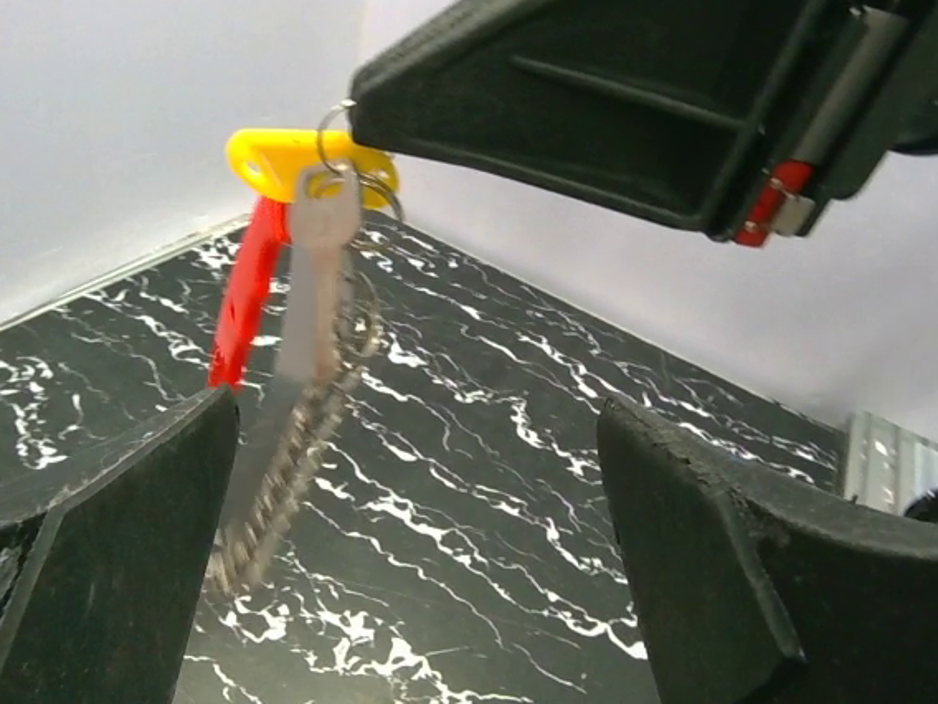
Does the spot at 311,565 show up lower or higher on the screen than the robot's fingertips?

lower

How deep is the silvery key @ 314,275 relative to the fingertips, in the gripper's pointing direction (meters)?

0.022 m

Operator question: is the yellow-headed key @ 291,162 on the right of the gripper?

no

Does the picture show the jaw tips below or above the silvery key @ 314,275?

below

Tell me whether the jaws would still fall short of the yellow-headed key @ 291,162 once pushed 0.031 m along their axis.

yes

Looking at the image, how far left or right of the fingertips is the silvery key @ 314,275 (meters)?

0.022 m to the left

